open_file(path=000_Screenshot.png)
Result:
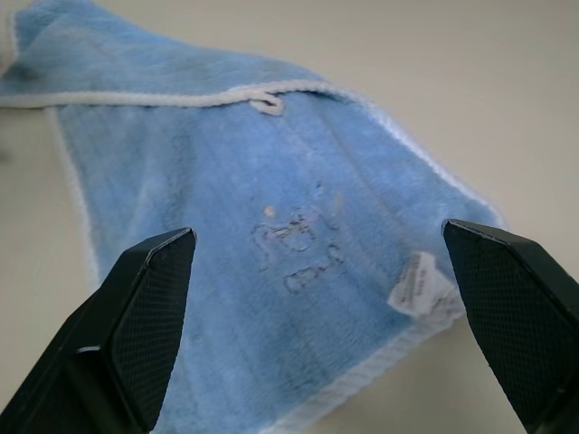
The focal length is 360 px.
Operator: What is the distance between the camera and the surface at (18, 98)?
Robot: ~0.297 meters
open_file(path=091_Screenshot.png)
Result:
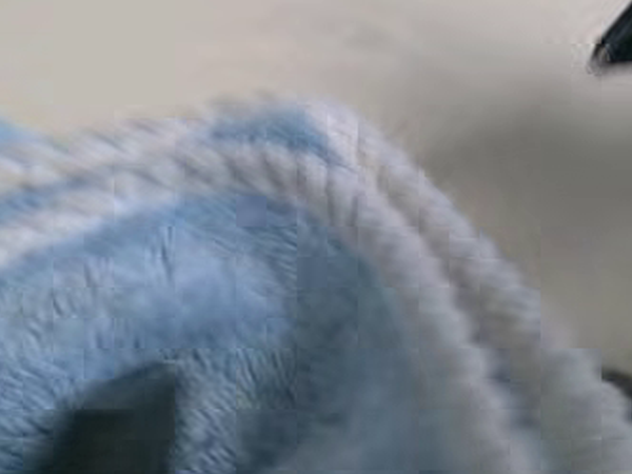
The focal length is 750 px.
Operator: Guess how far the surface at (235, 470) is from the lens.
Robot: ~0.093 meters
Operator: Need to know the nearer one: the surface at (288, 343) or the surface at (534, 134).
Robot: the surface at (288, 343)
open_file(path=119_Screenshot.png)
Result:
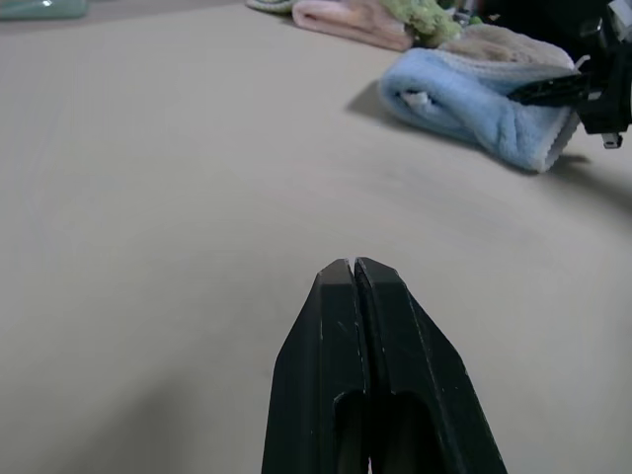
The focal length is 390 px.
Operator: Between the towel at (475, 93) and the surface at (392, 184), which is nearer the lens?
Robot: the surface at (392, 184)
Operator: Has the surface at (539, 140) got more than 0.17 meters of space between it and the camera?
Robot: yes
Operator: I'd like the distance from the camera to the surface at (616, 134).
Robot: ~0.296 meters
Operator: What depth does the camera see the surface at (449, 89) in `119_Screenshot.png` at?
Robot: ~0.323 meters
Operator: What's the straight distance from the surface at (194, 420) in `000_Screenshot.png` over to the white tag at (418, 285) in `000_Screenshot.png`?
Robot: ~0.110 meters
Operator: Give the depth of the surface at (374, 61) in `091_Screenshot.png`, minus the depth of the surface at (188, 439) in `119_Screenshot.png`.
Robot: 0.100 meters
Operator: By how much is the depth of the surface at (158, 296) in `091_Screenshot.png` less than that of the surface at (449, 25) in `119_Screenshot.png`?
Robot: 0.416 meters
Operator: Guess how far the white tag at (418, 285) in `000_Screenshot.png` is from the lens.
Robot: ~0.161 meters
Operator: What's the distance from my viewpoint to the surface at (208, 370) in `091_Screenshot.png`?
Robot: ~0.097 meters
